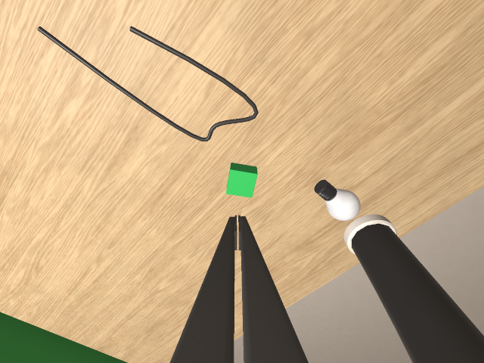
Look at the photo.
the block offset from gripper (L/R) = Right: 0.007m
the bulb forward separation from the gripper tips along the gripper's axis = 0.193m
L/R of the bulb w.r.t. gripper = Right
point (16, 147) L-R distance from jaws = Left: 0.353m
